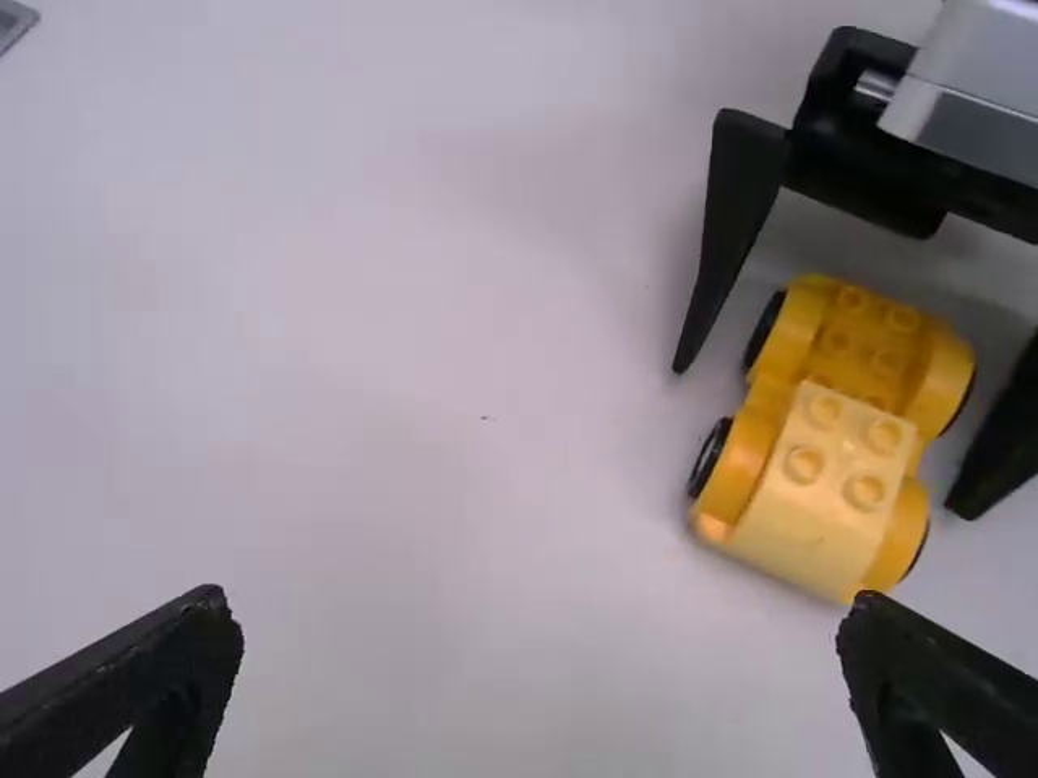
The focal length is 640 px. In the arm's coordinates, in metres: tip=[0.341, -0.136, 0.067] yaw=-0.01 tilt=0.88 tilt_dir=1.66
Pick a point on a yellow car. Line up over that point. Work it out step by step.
Yellow car: at (805, 490)
Going straight down, the gripper lands at: (576, 649)
Gap right in the image: about 0.062 m
Gap up in the image: about 0.036 m
Image right, in the arm's axes = (cos(yaw), sin(yaw)) = (cos(-0.01), sin(-0.01)) = (1.000, -0.010)
Image up, in the arm's axes = (-sin(yaw), cos(yaw)) = (0.010, 1.000)
Move = gap right * image right + gap up * image up = 0.062 * (1.000, -0.010) + 0.036 * (0.010, 1.000) = (0.062, 0.035) m
Goal = tip + move = (0.341, -0.136) + (0.062, 0.035) = (0.403, -0.101) m
Length of the move = sqrt(0.062^2 + 0.035^2) = 0.071 m
Already lined up (within 0.02 m)? 0.071 >= 0.02, so no
